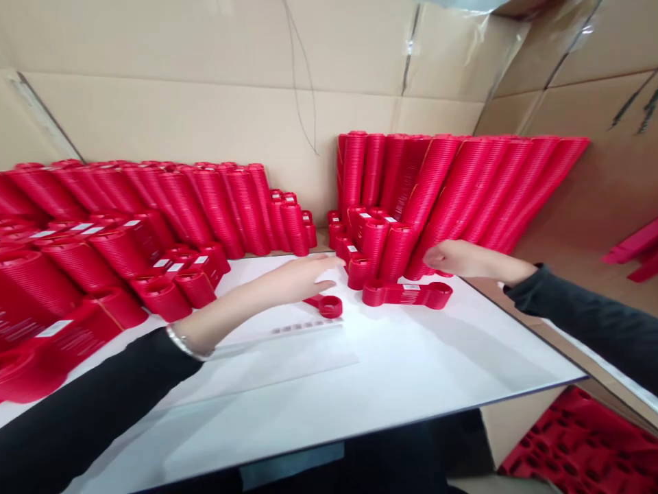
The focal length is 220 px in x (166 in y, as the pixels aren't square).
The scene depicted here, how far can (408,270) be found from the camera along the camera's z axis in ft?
1.506

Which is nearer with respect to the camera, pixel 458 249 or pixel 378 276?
pixel 458 249

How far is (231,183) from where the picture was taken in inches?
16.98

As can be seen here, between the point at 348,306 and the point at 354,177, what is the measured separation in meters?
0.358

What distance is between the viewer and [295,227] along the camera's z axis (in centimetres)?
48.6

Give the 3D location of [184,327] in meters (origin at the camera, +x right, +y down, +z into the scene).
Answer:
(-0.128, 0.096, 0.197)

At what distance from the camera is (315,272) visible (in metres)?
0.272

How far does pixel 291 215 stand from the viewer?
461 mm

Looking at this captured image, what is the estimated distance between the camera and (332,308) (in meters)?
0.355

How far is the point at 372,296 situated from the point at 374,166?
0.358 m

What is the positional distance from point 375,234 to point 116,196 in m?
0.470

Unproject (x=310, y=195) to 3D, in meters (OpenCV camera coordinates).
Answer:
(-0.053, -0.202, 0.641)

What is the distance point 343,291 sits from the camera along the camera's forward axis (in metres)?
0.427

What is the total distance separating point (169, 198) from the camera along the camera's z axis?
1.389 feet

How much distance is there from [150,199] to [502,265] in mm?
606

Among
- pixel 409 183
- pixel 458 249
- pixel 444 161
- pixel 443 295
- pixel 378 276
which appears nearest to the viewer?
pixel 458 249

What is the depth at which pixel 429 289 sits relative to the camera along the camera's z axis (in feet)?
1.183

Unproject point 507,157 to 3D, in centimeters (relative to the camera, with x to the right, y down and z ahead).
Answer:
(27.3, -18.1, 31.7)

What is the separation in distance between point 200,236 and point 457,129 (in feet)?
2.386

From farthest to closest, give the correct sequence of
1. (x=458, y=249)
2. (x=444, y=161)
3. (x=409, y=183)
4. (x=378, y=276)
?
(x=378, y=276), (x=409, y=183), (x=444, y=161), (x=458, y=249)

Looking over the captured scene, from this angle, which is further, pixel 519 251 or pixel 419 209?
pixel 519 251

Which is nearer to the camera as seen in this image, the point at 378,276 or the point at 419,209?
the point at 419,209

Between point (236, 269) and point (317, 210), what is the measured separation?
1.077ft
